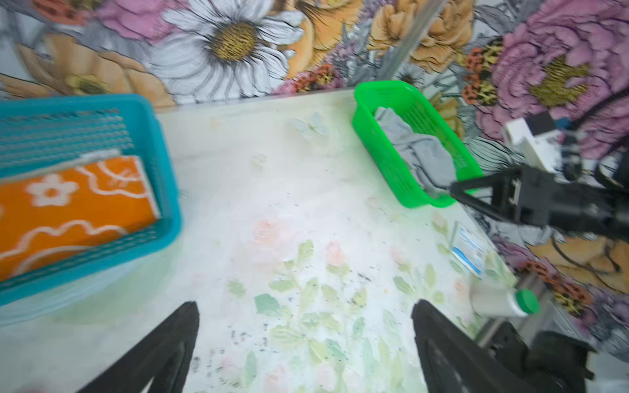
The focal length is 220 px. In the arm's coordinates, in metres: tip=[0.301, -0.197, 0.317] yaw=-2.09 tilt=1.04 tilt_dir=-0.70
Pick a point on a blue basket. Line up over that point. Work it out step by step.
Blue basket: pixel (163, 153)
Spot straight below the gripper: (244, 329)
Offset right in the image ≈ -0.158 m
Offset up in the image ≈ 0.214 m
Image right, in the arm's axes = (cos(yaw), sin(yaw)) = (cos(-2.09), sin(-2.09)) = (-0.496, -0.868)
Image up, in the arm's axes = (-sin(yaw), cos(yaw)) = (0.868, -0.496)
Move = offset right × image right + offset up × image up = -0.158 × (-0.496, -0.868) + 0.214 × (0.868, -0.496) = (0.264, 0.031) m
New position = tip + move = (0.301, -0.197) + (0.264, 0.031) = (0.565, -0.166) m
Length of the move = √(0.264² + 0.031²) = 0.266 m
Lined up to begin with (within 0.02 m)? 0.266 ≥ 0.02, so no
